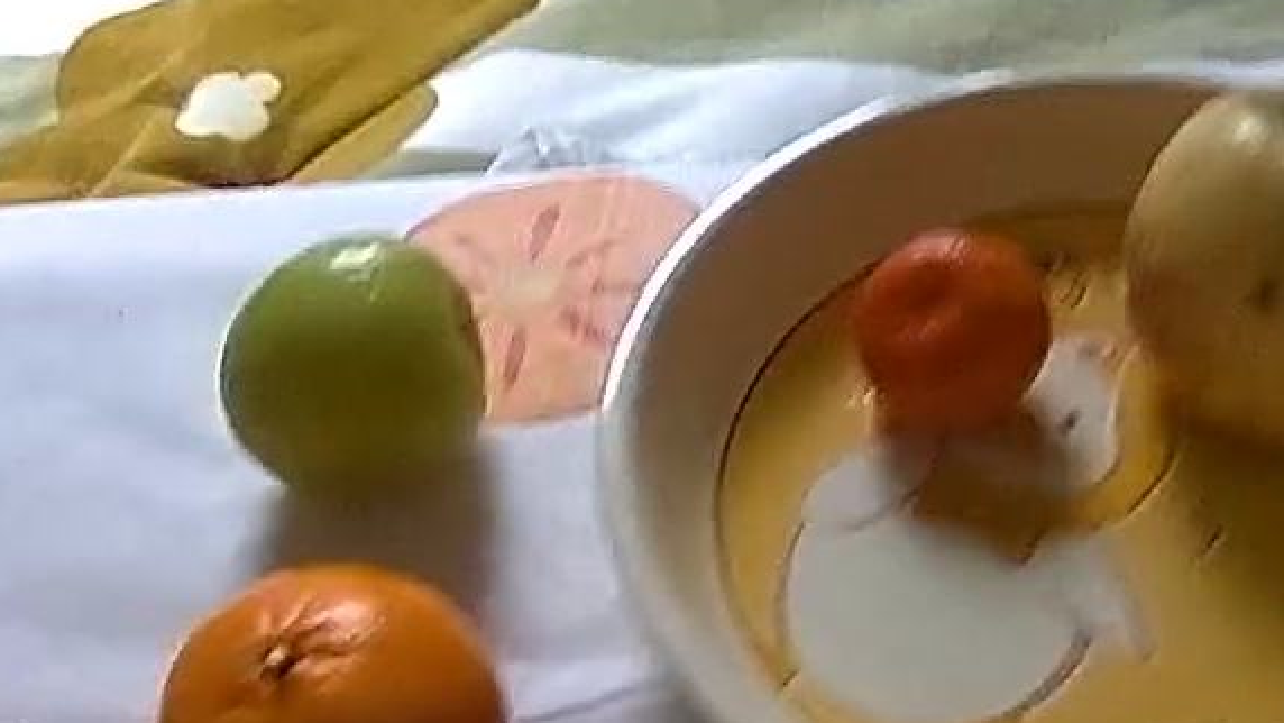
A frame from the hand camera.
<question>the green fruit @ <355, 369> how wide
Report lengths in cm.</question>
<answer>Maybe 5.4 cm.</answer>
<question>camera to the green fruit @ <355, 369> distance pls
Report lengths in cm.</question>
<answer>The green fruit @ <355, 369> sits about 33.1 cm away.</answer>
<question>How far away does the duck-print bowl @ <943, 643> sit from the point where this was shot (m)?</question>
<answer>Depth: 0.300 m.</answer>
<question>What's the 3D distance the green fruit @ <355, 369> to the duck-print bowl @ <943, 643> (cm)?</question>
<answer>12.6 cm or so.</answer>
